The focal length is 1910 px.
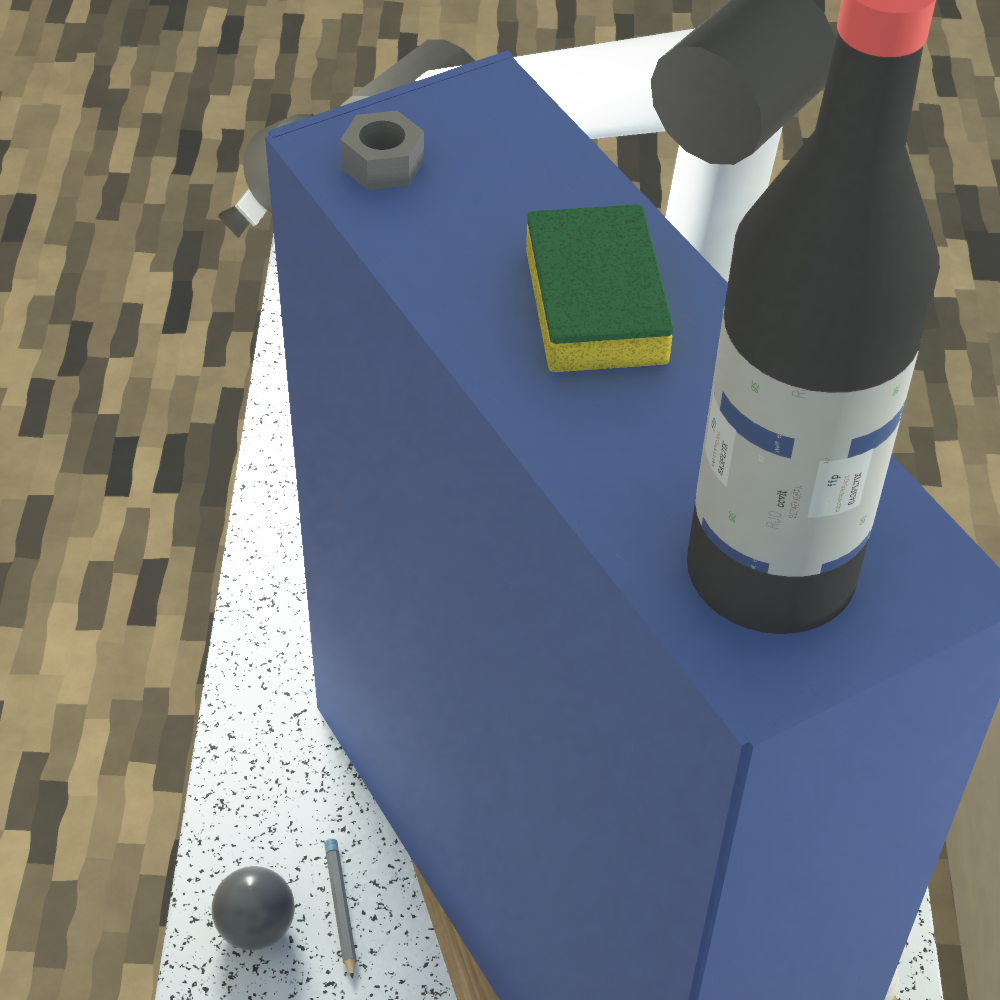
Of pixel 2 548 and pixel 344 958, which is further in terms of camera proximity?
pixel 2 548

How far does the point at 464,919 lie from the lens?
4.259ft

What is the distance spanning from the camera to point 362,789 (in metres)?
1.40

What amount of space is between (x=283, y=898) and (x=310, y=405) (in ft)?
1.17

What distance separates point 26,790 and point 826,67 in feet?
5.25

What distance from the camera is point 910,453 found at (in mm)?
2883

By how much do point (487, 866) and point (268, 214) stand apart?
2.17 metres

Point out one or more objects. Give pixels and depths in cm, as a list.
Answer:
- sponge (598, 288): 92.5 cm
- pencil (340, 905): 133.2 cm

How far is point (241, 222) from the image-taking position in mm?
1658

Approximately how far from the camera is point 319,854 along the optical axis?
136.8 cm

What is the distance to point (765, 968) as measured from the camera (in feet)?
3.21

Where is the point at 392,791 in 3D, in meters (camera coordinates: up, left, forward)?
(-0.205, 0.076, 1.341)

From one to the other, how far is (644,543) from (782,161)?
2580 mm

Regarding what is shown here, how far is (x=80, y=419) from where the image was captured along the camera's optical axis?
9.492 feet

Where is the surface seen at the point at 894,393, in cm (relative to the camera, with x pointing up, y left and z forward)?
(4.0, -15.0, 72.5)

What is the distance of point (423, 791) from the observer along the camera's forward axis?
4.152 ft

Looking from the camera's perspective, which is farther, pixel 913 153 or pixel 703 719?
pixel 913 153

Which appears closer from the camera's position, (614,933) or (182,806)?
(614,933)
